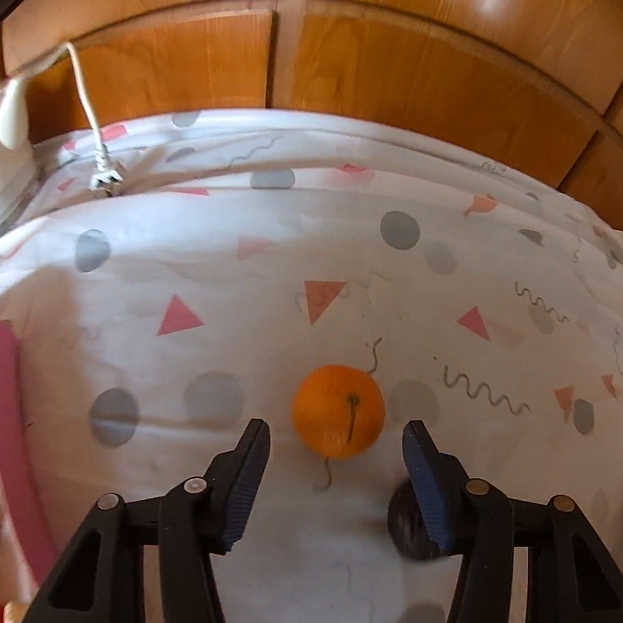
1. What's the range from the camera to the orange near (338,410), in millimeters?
117 millimeters
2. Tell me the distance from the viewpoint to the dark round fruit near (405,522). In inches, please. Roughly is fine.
4 inches
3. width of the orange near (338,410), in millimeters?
40 millimeters
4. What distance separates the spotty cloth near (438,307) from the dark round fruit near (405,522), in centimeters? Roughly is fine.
13 centimeters
